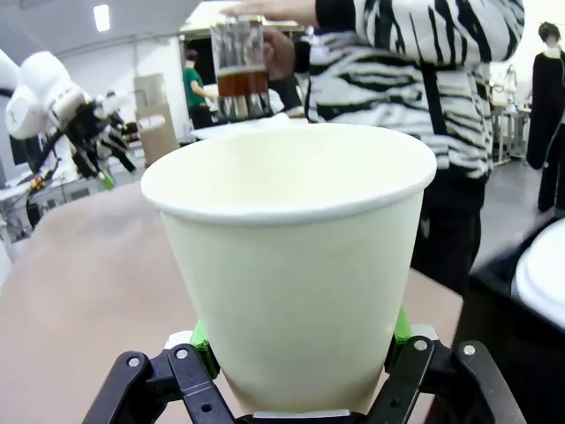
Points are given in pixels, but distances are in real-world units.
direct distance the point at (177, 109)–the point at (189, 64): 2.3 metres.
nearer to lens (the point at (177, 109) / the point at (527, 291)): The point at (527, 291).
the point at (109, 70) z-depth: 5.2 metres.
distance the point at (527, 291) to the point at (109, 70): 6.9 metres.
camera range to the point at (189, 64): 4.1 metres.
the point at (108, 290) depth from viewpoint: 0.4 metres.
